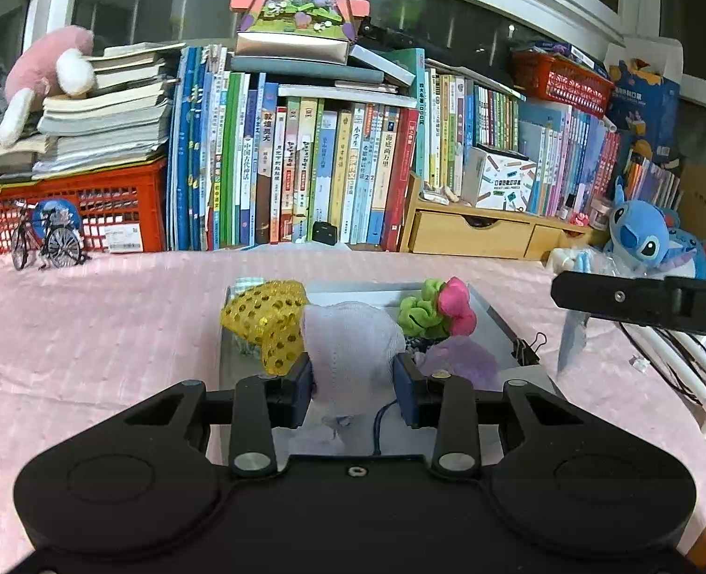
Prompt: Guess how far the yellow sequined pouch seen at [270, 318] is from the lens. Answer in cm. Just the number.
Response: 25.5

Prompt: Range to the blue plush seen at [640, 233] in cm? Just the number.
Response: 47.7

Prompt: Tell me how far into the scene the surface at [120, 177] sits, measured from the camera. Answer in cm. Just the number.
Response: 36.5

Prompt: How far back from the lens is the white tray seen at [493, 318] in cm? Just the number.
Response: 38.3

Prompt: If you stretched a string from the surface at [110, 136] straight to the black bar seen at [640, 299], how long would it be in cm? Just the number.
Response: 51.9

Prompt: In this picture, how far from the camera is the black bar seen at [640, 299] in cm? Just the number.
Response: 11.0

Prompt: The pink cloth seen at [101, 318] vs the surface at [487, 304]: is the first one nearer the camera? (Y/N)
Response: Y.

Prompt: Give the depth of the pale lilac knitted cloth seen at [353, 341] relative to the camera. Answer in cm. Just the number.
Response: 14.1

